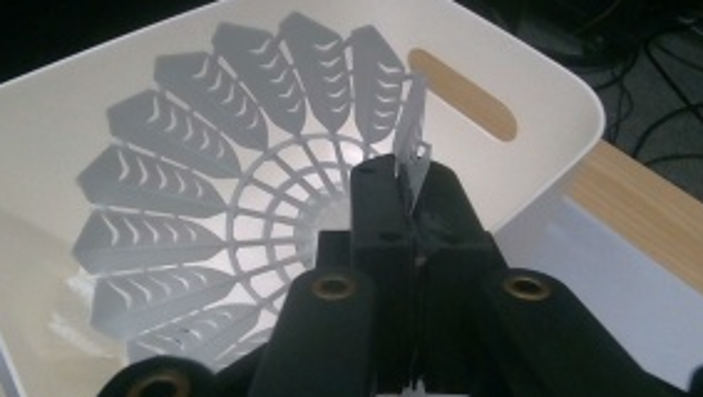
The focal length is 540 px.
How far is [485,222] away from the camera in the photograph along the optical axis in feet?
1.09

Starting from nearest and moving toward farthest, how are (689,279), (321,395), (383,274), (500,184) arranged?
(321,395)
(383,274)
(500,184)
(689,279)

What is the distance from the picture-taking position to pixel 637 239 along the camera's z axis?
395mm

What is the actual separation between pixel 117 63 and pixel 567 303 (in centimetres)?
24.3

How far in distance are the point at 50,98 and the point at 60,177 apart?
0.153ft

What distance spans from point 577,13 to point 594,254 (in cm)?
121.1

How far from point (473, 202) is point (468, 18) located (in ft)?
0.37

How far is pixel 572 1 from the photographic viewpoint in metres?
1.36

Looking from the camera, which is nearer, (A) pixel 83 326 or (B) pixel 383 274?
(B) pixel 383 274

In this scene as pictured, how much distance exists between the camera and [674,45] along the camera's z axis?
1600 millimetres

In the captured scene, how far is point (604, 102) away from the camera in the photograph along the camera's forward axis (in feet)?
4.72

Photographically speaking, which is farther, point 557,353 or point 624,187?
point 624,187

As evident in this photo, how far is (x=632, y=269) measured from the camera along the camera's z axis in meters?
0.35

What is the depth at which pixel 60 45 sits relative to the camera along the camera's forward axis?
1093mm

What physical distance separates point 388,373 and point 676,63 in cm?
179.0

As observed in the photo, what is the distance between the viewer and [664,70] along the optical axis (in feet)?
5.00

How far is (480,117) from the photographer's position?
0.35 meters

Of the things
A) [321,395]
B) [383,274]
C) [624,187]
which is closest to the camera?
[321,395]

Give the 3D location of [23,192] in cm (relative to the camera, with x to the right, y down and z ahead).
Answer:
(-16.0, -0.3, 26.1)

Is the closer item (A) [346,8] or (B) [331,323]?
(B) [331,323]

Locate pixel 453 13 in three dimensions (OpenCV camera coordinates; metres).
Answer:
(0.053, -0.097, 0.279)

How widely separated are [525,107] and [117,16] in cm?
109.0

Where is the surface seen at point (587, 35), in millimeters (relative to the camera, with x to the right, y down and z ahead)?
(678, -468, 1535)
